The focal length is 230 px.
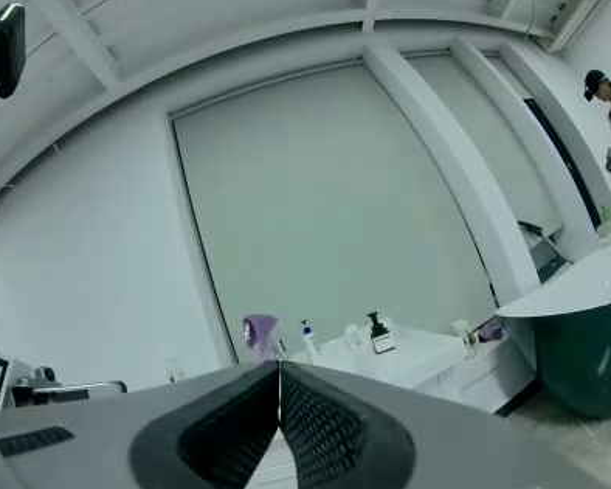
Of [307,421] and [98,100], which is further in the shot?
[98,100]

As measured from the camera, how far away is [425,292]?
47.46 inches

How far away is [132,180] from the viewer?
1.127 meters

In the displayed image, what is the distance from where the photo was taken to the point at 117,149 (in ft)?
3.872

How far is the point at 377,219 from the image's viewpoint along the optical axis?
128.3 cm

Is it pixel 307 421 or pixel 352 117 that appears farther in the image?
pixel 352 117

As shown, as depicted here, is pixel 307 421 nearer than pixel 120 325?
Yes

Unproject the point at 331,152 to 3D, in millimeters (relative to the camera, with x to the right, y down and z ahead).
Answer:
(159, -553, 1368)

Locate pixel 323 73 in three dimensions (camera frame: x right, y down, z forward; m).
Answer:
(0.152, -1.264, 1.524)

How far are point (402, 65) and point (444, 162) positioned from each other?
0.755 metres

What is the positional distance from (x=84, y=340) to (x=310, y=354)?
49.24 inches

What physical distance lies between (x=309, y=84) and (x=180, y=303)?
64.26 inches

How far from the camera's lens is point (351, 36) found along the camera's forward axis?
140.6 centimetres

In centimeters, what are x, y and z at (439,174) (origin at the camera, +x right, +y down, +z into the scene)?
(85.1, -43.8, 136.1)

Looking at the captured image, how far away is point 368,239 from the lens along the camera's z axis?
1258mm

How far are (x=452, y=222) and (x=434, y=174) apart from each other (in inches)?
12.51

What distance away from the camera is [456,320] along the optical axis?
1177 millimetres

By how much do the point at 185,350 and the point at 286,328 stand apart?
50.1cm

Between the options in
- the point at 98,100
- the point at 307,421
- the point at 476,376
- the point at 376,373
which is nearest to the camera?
the point at 307,421

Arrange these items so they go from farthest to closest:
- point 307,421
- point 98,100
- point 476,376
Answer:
point 98,100
point 476,376
point 307,421

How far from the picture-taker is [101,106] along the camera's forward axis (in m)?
1.147

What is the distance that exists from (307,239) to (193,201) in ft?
2.358

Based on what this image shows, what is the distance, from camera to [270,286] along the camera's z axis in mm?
1192
